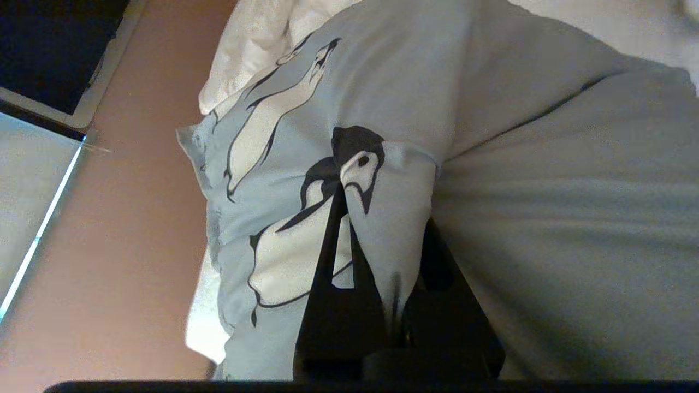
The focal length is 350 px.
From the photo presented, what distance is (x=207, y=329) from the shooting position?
119.9cm
